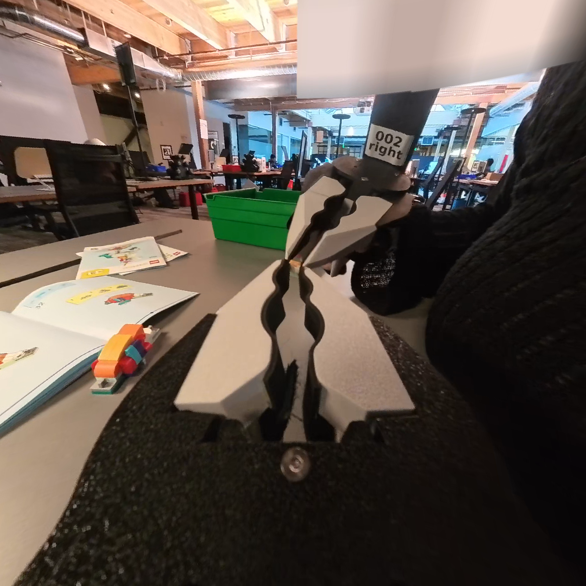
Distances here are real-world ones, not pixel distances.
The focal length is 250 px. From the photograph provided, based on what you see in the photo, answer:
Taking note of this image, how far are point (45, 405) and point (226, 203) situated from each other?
17.52 inches

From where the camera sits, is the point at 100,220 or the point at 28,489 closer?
the point at 28,489

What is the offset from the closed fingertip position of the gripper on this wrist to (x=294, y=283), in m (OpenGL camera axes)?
(0.002, 0.001, -0.242)

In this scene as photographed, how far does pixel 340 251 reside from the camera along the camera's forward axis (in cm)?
16.3

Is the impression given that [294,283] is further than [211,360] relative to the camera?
Yes

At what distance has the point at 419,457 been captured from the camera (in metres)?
0.054

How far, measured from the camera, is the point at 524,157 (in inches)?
8.47

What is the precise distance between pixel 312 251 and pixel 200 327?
8.9 cm

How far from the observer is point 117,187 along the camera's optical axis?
187.5 cm

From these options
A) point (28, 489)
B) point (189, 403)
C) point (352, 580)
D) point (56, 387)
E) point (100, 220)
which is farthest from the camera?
point (100, 220)

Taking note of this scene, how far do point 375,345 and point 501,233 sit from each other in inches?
5.12

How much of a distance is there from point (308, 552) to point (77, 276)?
1.595ft

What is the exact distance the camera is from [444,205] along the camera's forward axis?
459.7cm

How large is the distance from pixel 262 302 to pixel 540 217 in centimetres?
14.9

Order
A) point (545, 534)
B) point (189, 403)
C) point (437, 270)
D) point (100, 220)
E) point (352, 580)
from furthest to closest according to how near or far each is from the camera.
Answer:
1. point (100, 220)
2. point (437, 270)
3. point (545, 534)
4. point (189, 403)
5. point (352, 580)

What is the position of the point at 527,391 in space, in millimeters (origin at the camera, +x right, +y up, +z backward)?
(90, -38, -94)

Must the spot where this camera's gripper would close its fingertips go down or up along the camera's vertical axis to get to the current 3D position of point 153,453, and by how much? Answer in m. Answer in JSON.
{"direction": "down", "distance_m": 0.051}

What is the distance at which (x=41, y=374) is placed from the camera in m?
0.198

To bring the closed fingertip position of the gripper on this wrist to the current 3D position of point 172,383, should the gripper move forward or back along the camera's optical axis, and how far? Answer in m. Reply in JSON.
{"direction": "back", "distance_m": 0.083}

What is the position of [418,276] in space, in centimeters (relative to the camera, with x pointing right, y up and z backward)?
(17.5, 2.2, -34.3)

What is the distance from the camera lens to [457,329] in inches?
5.86

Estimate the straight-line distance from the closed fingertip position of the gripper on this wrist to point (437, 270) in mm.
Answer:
278

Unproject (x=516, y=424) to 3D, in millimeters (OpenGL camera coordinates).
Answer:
(88, -52, -97)

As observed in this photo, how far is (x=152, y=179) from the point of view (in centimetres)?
297.0

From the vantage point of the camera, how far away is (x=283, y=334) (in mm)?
276

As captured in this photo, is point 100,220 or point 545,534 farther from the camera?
point 100,220

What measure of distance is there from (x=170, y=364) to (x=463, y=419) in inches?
3.22
